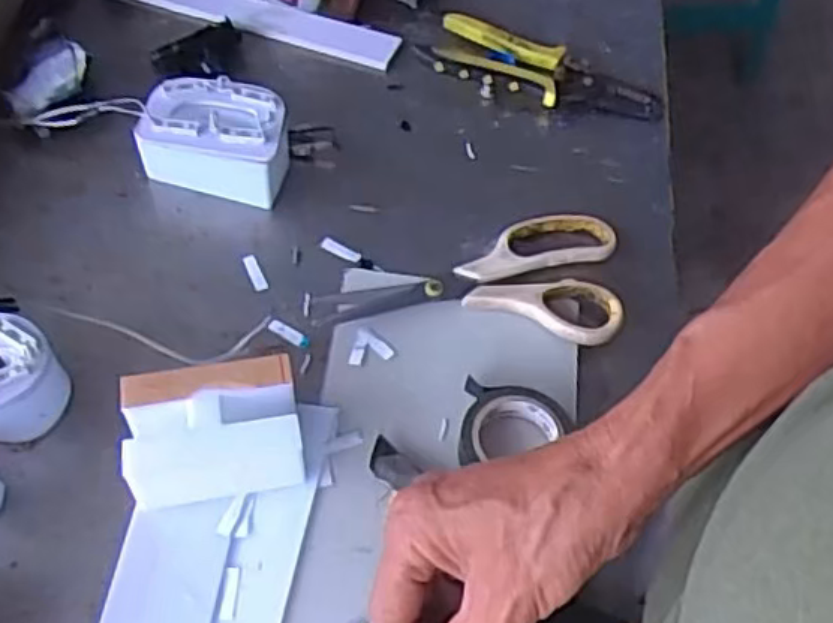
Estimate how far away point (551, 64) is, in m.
0.612
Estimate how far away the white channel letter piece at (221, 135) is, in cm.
55.1
